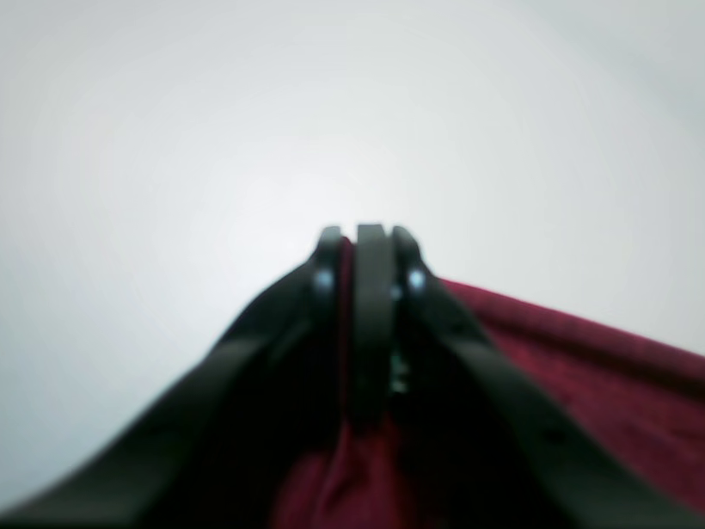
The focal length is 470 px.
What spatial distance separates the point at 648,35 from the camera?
17.1cm

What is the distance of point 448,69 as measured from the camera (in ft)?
0.504

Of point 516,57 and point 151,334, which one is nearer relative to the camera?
point 151,334

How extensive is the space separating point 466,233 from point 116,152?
0.099 metres

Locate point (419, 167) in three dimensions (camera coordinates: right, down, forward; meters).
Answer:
(0.020, -0.028, 0.139)

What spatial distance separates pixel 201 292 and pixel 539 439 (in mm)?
85

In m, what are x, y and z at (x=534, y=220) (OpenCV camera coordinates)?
(0.053, -0.013, 0.138)

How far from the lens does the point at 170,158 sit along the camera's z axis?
0.425ft

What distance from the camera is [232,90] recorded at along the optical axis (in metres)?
0.140

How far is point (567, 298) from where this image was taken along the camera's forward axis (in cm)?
12.9

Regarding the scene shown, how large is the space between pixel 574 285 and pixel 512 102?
62mm

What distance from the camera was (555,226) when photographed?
138 mm

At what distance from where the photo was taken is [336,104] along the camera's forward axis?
0.143 meters

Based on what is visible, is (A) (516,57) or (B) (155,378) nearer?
(B) (155,378)

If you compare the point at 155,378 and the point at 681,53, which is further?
the point at 681,53

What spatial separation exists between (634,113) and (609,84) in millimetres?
13

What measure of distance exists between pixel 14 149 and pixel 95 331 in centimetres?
5.6

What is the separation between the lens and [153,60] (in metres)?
0.140

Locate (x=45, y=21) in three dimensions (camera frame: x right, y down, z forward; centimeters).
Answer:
(-9.1, -7.2, 14.1)

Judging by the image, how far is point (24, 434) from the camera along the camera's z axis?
0.101 meters

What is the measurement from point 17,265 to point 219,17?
9.4cm
